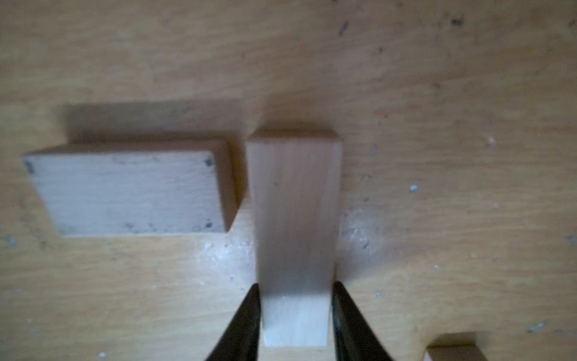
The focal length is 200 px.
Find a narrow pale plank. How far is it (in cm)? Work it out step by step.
Position in the image: (121, 188)
Edges: (128, 143), (131, 234)
Span in pixels = √((131 − 128)² + (234 − 143)²) = 91 px
Physical span ≈ 2.9 cm
Distance from the camera = focal length × physical span ÷ span in pixels = 200 × 2.9 ÷ 91 = 6.4 cm
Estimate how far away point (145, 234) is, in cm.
7.1
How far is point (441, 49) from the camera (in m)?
0.063
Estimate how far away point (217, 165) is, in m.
0.064
